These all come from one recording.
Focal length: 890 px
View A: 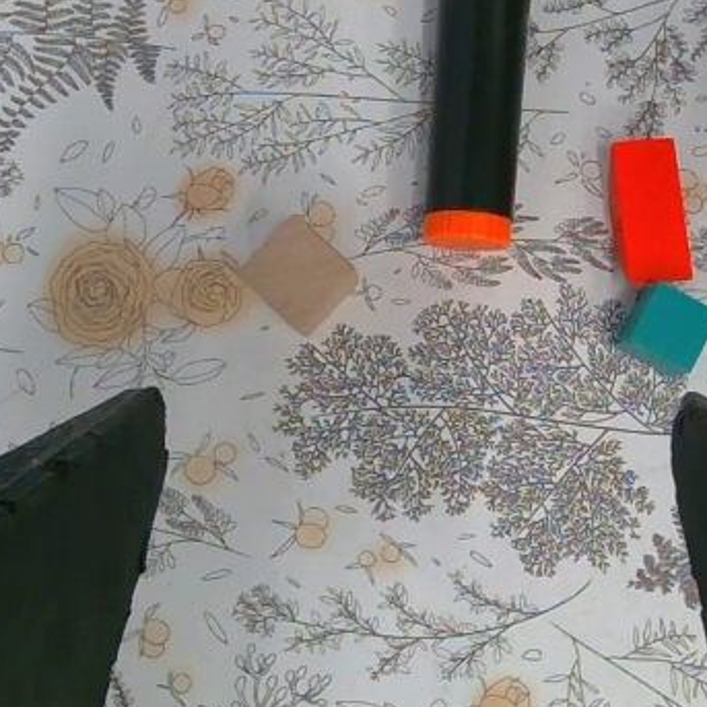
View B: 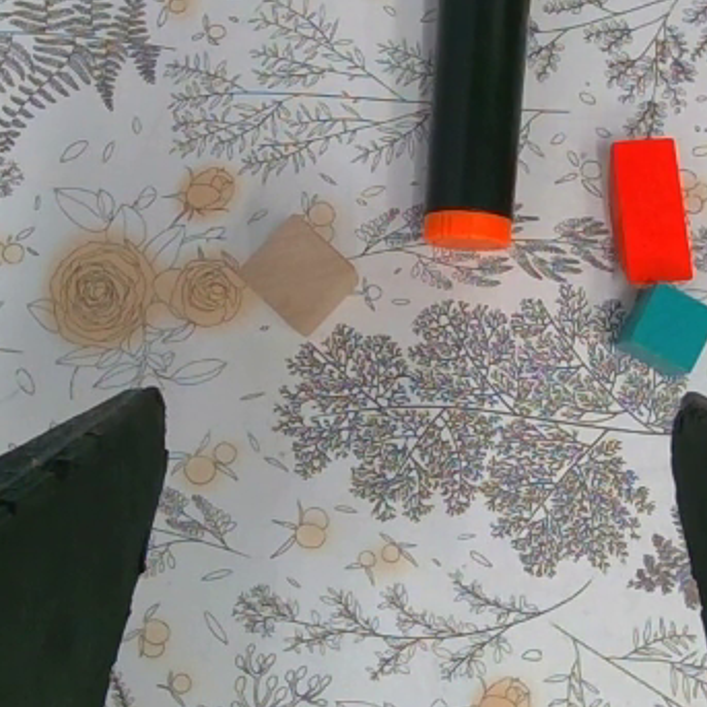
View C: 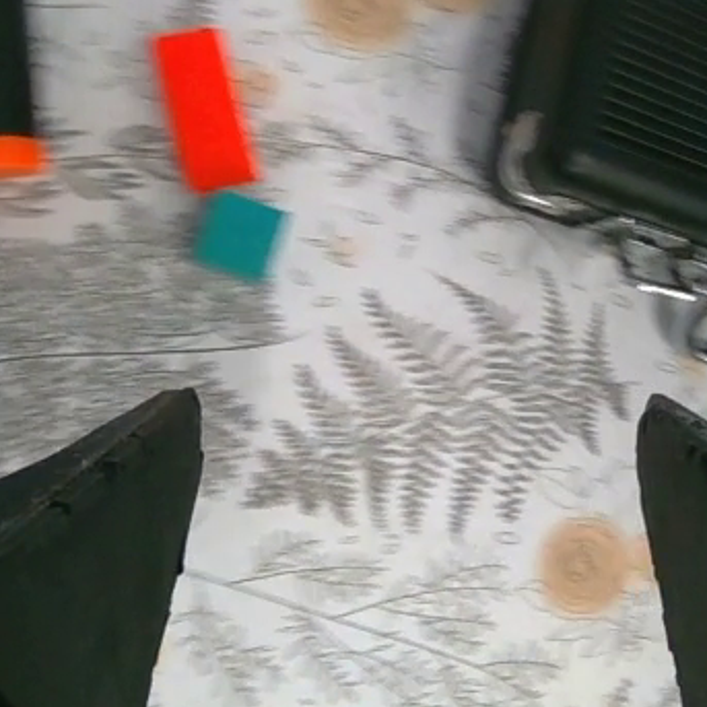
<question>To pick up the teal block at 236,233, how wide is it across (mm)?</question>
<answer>27 millimeters</answer>
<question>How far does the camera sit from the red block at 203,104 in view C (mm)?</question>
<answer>299 millimeters</answer>
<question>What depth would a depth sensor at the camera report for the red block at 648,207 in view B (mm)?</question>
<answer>329 millimeters</answer>
